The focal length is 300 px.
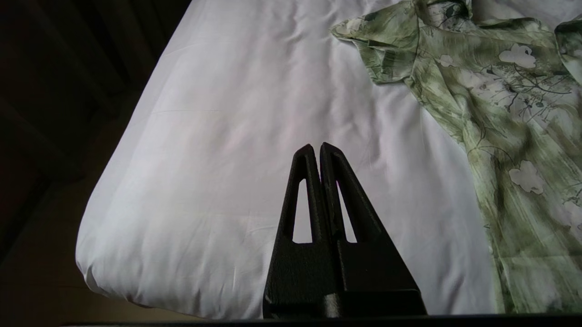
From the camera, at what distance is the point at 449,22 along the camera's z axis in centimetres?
50.7

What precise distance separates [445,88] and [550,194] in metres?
0.17

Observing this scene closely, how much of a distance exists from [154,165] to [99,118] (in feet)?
3.57

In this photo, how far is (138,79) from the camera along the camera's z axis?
137.7 centimetres

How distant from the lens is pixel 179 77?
0.41 meters

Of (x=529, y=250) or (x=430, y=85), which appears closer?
(x=529, y=250)

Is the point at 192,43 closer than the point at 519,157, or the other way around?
the point at 519,157

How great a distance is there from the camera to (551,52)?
17.70 inches

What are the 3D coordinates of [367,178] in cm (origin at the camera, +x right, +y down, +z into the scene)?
(8.9, 1.2, 33.4)

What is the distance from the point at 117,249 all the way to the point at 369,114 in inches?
13.01

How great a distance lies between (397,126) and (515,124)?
0.494ft

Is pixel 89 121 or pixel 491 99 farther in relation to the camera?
pixel 89 121

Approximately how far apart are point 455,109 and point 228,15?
1.346ft

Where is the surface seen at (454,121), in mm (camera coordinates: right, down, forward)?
(209, -59, 366)

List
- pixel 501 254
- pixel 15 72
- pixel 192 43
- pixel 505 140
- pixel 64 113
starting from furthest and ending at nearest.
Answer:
pixel 64 113 > pixel 15 72 > pixel 192 43 > pixel 505 140 > pixel 501 254

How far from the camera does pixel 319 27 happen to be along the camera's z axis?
52.4cm

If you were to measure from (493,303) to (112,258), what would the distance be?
0.36 m

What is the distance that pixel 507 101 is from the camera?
0.39m

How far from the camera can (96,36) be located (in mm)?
1141

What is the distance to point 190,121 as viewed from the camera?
1.179ft

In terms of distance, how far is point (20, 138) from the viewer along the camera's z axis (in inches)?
32.44

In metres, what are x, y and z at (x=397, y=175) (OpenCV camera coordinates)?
(0.124, 0.009, 0.336)

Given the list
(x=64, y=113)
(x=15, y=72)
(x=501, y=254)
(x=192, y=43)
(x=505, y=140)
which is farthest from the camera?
(x=64, y=113)
